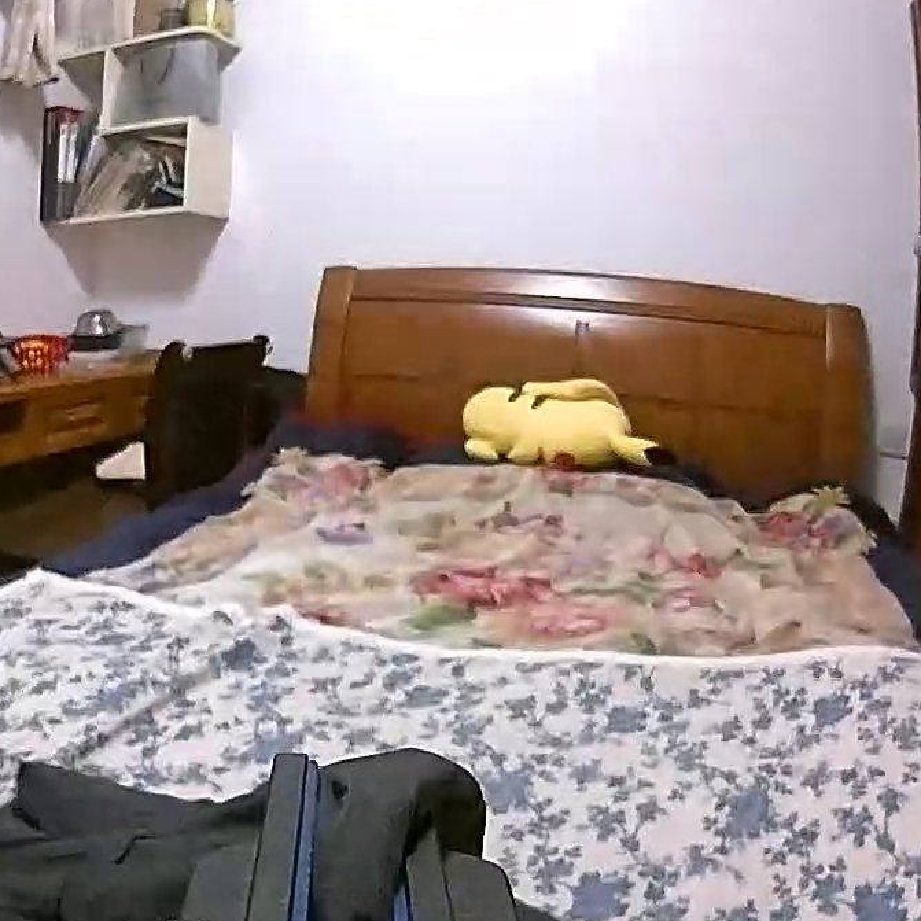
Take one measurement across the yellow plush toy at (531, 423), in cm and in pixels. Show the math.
Physical size ≈ 43.8 cm
Edges: (461, 423), (630, 423)
Apparent size = 630 - 461 = 169 px
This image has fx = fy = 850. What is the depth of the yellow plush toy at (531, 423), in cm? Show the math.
Depth = focal length × physical size / apparent size = 850 × 43.8 / 169 = 220.3 cm
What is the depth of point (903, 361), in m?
1.89
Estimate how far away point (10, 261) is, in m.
2.38
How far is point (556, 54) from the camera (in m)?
2.06
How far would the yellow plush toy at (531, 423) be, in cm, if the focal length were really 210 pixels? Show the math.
Depth = focal length × physical size / apparent size = 210 × 43.8 / 169 = 54.4 cm
